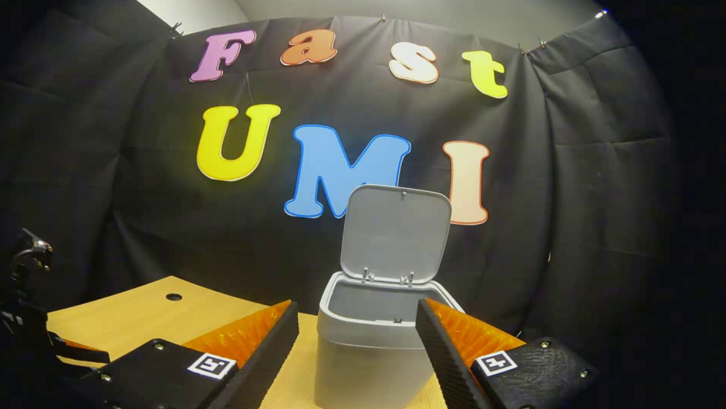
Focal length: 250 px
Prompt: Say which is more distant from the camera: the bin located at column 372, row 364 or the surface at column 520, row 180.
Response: The surface at column 520, row 180.

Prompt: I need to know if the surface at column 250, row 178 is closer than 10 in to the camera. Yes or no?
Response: No.

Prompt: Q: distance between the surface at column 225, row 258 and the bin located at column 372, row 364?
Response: About 24.6 in.

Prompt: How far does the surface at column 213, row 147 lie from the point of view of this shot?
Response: About 26.6 in.

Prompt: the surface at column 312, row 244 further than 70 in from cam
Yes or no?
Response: No.

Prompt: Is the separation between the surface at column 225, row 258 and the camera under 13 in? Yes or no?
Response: No.

